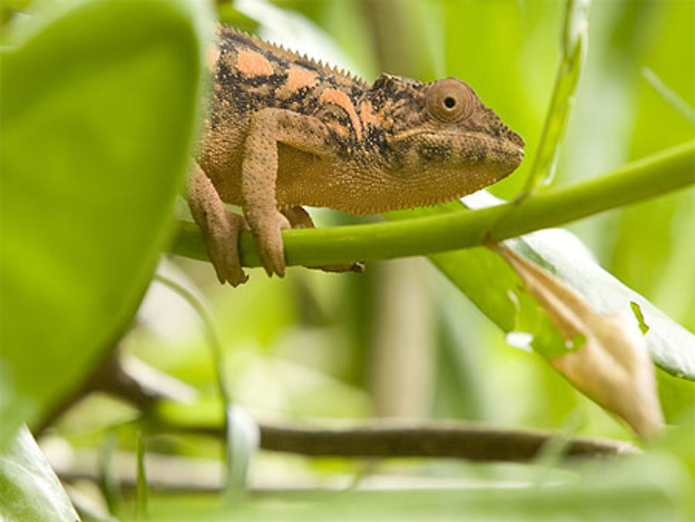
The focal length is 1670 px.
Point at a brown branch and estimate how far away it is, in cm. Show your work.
Pixel: (356, 437)
Edge pixels: (85, 391), (636, 450)
Span in the image = √((636 − 85)² + (450 − 391)²) = 554 px
Physical span ≈ 16.5 cm
Distance from the camera = focal length × physical span / span in the image = 1670 × 16.5 / 554 = 49.7 cm
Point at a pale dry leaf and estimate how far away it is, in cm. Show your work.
Pixel: (595, 348)
Edge pixels: (501, 244), (661, 426)
Span in the image = √((661 − 501)² + (426 − 244)²) = 242 px
Physical span ≈ 5.0 cm
Distance from the camera = focal length × physical span / span in the image = 1670 × 5.0 / 242 = 34.5 cm
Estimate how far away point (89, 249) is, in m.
0.26
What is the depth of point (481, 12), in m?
0.67
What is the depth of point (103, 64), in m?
0.25
